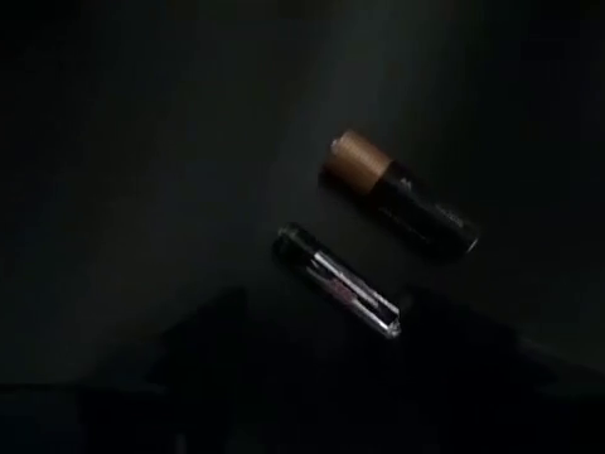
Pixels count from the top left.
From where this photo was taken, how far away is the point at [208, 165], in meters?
0.132
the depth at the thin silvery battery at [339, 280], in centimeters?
11.9
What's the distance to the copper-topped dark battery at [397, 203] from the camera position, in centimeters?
12.3
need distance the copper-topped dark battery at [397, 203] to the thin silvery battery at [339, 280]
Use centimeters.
2.9
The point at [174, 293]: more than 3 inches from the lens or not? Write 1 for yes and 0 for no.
1
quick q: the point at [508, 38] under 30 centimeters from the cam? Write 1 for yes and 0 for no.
1
